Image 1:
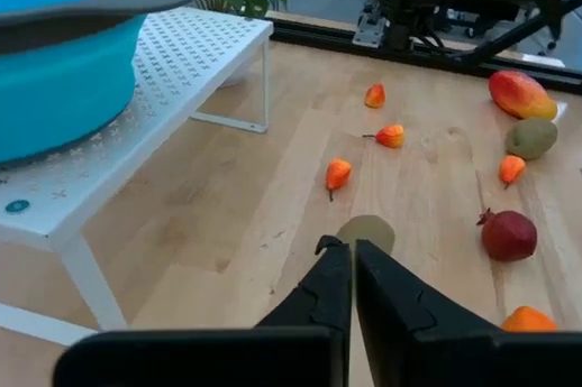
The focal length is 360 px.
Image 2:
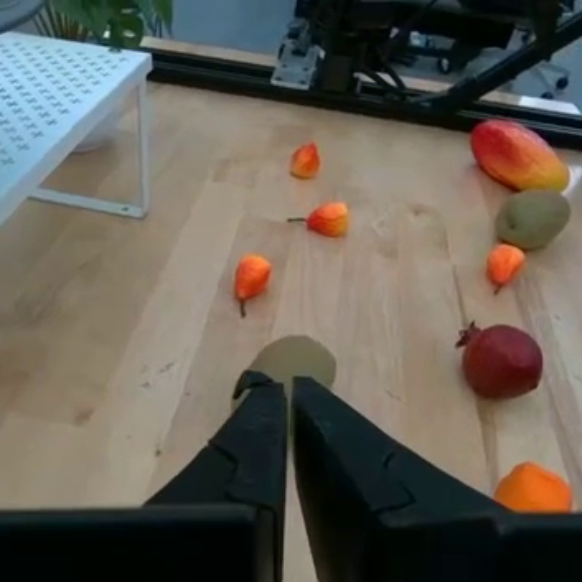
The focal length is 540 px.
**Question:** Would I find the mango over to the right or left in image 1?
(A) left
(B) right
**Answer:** B

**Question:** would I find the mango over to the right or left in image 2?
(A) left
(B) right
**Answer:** B

